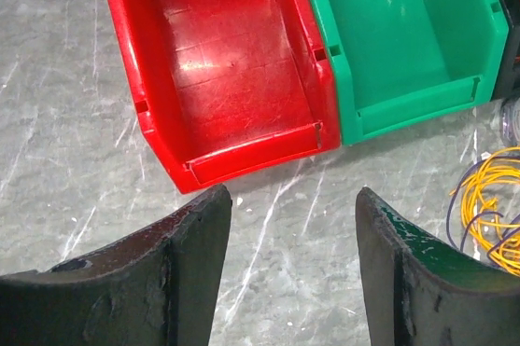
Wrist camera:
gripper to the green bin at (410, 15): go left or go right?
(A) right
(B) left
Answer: (A)
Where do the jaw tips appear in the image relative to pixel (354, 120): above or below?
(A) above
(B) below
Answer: (B)
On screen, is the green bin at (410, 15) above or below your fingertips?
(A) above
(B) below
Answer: (A)
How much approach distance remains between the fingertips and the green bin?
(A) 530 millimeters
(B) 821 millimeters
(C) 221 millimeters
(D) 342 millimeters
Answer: (C)
